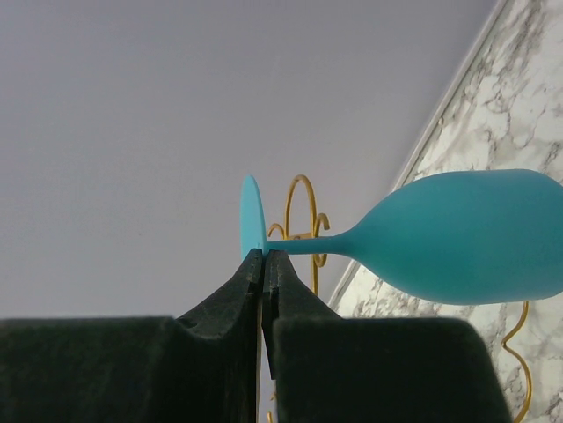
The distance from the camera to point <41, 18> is 41.5 centimetres.
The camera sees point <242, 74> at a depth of 51.1 centimetres.
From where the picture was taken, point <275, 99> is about 54.8 centimetres away.
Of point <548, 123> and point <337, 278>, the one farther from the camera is point <337, 278>.
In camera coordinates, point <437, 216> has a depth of 17.1 centimetres.
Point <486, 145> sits 50.1 centimetres from the camera.
